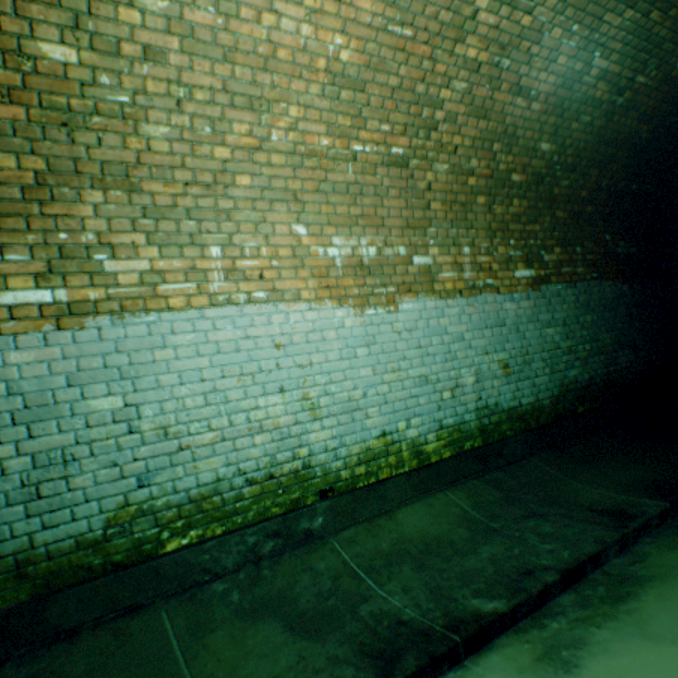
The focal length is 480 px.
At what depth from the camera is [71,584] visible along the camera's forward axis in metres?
2.90

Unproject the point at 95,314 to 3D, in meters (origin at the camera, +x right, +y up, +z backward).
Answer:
(-1.63, 0.16, -3.24)

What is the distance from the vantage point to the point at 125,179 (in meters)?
3.40

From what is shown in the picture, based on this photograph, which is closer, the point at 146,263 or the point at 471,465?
the point at 146,263

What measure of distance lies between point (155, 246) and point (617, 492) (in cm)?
448

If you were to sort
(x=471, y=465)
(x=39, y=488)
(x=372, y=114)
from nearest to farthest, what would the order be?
(x=39, y=488) < (x=372, y=114) < (x=471, y=465)

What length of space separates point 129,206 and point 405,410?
2848mm

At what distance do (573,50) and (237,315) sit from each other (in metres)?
4.49

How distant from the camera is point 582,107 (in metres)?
5.75

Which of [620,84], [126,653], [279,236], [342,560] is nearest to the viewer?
[126,653]

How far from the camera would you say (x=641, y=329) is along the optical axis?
279 inches

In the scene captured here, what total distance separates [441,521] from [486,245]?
3102 millimetres

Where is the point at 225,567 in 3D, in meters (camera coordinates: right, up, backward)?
(-0.79, -1.60, -3.28)

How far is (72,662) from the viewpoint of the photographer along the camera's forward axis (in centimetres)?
255

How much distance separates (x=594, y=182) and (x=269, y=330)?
5.24m

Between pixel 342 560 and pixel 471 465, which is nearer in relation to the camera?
pixel 342 560

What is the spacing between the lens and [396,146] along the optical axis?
15.1 ft

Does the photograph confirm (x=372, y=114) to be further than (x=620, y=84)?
No

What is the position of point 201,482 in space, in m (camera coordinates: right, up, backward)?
(-0.98, -1.03, -3.41)

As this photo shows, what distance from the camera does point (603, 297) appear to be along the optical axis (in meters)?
6.67

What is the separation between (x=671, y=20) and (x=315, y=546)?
649 cm

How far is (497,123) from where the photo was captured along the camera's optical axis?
5.19 m

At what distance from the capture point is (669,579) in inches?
116
